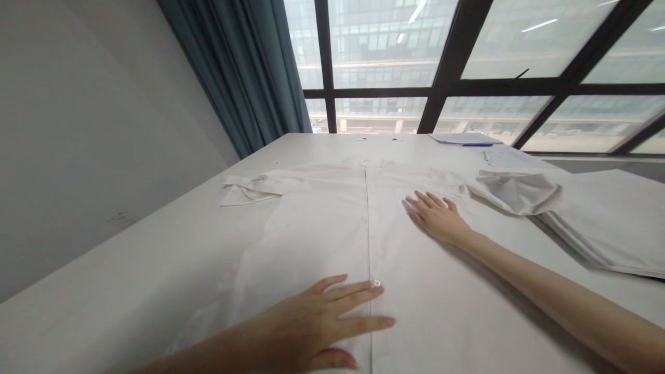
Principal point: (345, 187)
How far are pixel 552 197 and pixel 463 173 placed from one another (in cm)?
23.3

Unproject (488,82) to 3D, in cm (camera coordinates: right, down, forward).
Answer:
(94.2, -91.4, 106.9)

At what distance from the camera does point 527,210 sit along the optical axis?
35.5cm

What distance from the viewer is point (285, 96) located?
111.7cm

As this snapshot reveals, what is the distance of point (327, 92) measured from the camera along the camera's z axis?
1.221 m

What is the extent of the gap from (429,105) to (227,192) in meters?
1.477

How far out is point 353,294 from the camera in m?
0.228

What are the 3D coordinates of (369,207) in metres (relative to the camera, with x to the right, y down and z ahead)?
(0.058, 0.070, 0.409)

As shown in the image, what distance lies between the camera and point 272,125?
1272mm

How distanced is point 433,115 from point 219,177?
4.822ft

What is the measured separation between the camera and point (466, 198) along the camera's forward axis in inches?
16.89

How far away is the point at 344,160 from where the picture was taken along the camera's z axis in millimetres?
629

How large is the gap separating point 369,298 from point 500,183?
0.528 m

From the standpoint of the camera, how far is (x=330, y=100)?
123.8cm

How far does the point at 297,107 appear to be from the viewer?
115.7 centimetres

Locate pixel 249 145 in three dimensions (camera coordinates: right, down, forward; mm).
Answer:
(-797, -453, 1348)

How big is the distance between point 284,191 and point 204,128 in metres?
1.287

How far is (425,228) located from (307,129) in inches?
50.05
